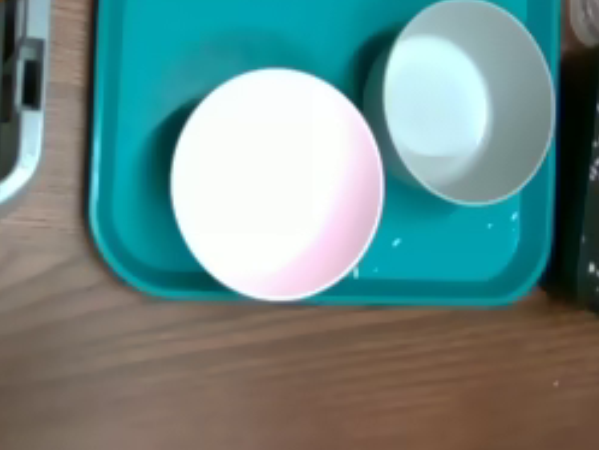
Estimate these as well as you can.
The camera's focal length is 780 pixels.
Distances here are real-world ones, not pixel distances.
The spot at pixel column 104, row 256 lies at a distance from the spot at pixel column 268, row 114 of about 0.116 m.
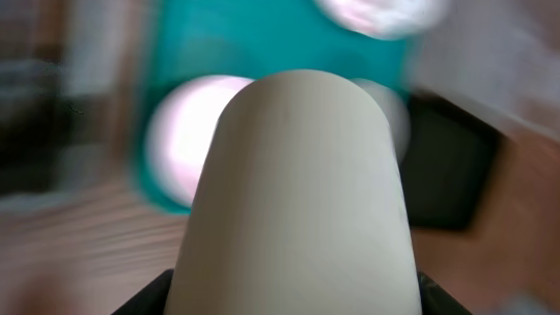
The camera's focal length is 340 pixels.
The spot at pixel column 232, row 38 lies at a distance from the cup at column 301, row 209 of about 0.287 m.
